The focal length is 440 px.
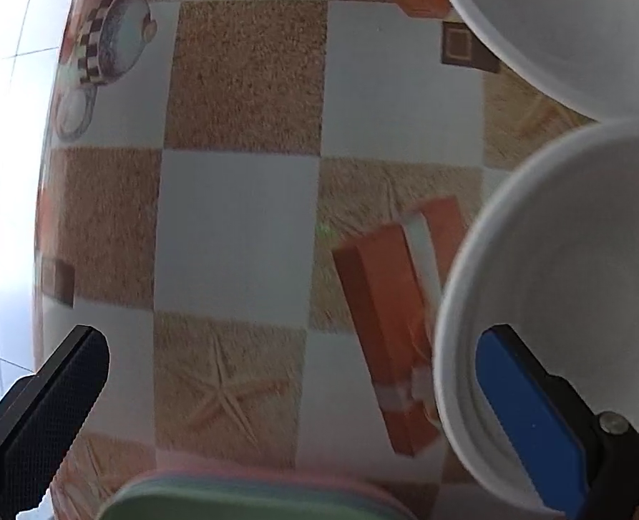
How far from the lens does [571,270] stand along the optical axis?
5.84 inches

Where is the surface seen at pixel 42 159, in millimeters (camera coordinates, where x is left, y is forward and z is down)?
(132, 176, -44)

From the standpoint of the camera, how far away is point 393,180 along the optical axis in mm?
161

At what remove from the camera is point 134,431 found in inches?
7.11

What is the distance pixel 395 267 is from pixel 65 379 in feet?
0.392

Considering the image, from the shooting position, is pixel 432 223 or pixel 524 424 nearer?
pixel 524 424

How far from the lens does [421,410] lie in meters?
0.168

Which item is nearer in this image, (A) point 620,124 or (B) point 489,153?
(A) point 620,124

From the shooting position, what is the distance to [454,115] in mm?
156

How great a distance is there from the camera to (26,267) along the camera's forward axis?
34.09 inches

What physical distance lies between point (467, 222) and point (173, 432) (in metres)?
0.152

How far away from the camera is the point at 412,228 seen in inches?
6.37

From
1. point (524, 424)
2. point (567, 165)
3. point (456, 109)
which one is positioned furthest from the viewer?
point (456, 109)

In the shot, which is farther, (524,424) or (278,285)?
(278,285)

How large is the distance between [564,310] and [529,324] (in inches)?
0.63

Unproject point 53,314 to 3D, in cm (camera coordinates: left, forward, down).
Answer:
(12.4, 17.9, 2.9)

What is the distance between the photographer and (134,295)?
174mm

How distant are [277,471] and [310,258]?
0.095m

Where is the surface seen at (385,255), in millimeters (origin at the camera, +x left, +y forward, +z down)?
(-25, 164, -1)

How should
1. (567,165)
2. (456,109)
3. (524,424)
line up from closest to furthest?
(524,424)
(567,165)
(456,109)

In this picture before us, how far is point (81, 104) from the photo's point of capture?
0.168m

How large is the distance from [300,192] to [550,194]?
9.0 cm

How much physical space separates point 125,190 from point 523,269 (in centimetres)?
15.8
